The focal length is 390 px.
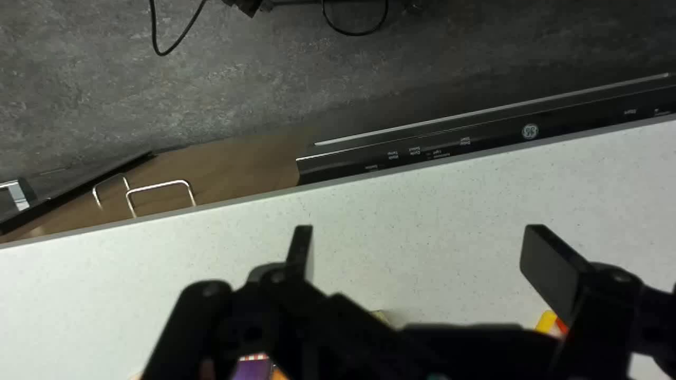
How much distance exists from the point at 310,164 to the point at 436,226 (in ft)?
0.631

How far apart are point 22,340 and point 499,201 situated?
2.338ft

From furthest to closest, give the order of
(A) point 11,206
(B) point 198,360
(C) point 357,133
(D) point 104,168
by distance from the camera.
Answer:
(D) point 104,168 → (A) point 11,206 → (C) point 357,133 → (B) point 198,360

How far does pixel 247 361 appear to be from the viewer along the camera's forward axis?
517 mm

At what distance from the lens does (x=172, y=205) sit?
2.027 ft

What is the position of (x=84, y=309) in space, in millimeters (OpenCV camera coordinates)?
(-368, 172, 561)

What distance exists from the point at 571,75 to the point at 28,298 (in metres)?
1.472

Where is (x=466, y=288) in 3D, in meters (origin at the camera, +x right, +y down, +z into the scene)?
(0.175, 0.136, 0.535)

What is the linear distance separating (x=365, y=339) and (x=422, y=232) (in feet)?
1.438

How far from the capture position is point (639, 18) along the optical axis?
1.186m

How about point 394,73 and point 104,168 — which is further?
point 394,73

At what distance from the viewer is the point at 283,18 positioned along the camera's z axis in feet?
4.049

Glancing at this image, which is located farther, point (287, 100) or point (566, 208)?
point (287, 100)

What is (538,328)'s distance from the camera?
0.542 meters

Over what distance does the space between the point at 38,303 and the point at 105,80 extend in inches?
39.63

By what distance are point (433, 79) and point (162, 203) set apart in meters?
0.953

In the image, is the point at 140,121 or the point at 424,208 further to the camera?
the point at 140,121

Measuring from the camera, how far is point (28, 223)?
718 mm

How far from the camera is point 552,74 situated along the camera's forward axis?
124.6cm

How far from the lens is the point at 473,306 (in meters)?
0.544

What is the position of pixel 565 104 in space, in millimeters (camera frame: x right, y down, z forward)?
(284, -108, 488)

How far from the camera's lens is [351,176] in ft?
1.752

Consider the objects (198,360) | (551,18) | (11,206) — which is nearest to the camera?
(198,360)
